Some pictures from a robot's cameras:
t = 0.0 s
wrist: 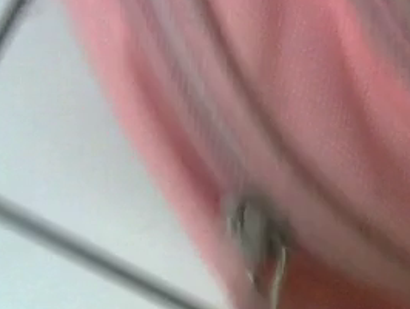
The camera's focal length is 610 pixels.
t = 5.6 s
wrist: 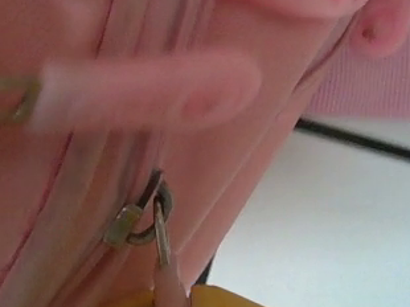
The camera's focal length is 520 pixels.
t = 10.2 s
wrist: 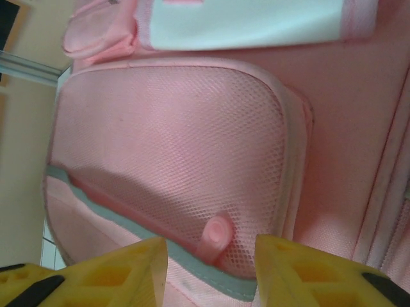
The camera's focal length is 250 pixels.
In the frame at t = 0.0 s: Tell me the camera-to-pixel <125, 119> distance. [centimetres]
About 16.6 cm.
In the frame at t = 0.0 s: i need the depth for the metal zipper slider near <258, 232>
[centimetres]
That's 15.3 cm.
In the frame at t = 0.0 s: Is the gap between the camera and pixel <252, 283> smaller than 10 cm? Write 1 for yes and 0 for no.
0
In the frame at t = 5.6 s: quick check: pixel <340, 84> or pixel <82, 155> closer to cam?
Looks like pixel <82, 155>.
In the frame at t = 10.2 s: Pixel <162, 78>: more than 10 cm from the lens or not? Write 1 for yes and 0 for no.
1
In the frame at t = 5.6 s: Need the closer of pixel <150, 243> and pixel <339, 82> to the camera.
Pixel <150, 243>.
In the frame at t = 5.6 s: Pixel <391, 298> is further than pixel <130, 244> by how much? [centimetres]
Something like 7.1 cm.
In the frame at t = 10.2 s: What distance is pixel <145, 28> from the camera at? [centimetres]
15.3 cm from the camera.
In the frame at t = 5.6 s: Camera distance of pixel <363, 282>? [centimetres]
Roughly 15.2 cm.
